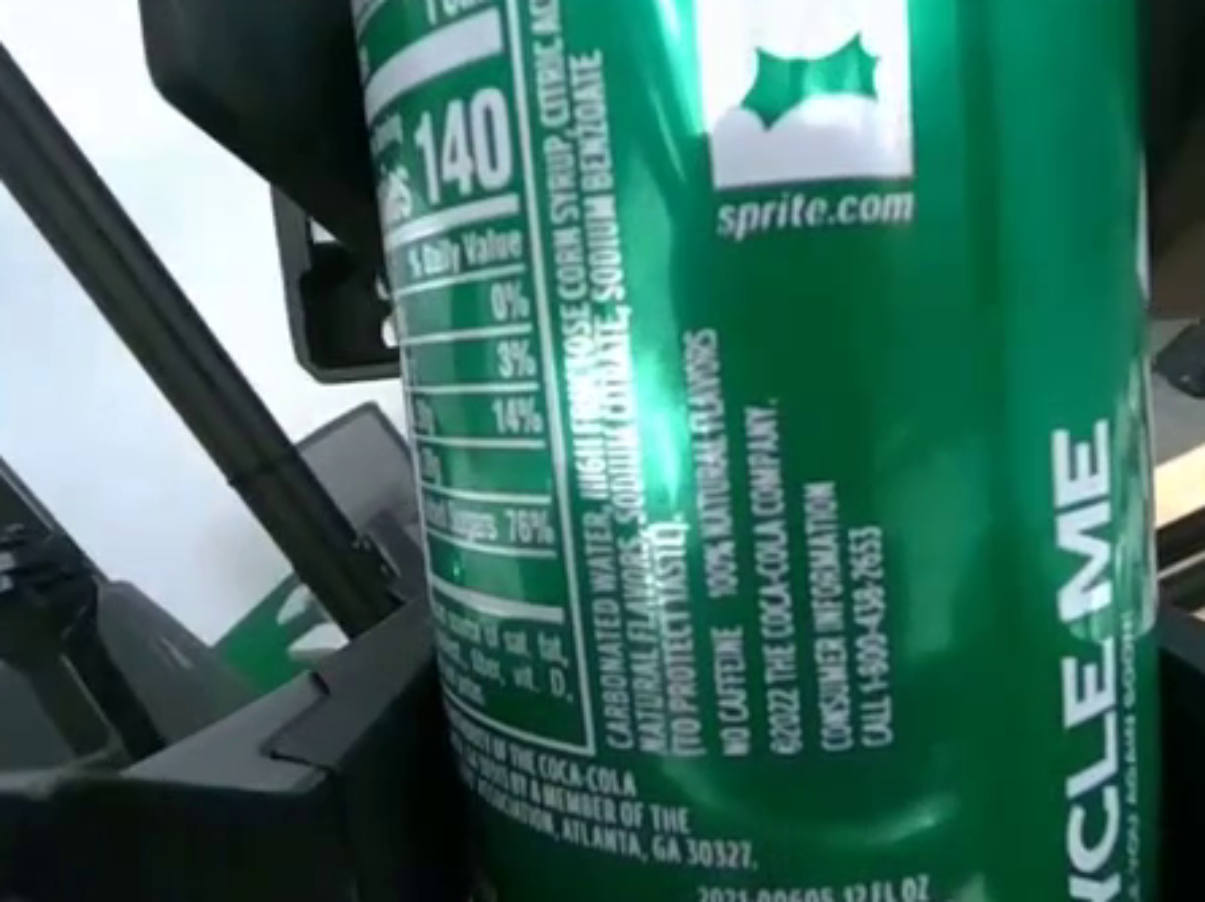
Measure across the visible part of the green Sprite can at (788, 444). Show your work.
Real span ≈ 5.4 cm
Edge pixels: (418, 454), (1147, 435)
Span in the image = √((1147 − 418)² + (454 − 435)²) = 729 px
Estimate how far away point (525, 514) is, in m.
0.060
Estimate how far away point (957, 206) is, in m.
0.055
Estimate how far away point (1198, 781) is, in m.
0.076
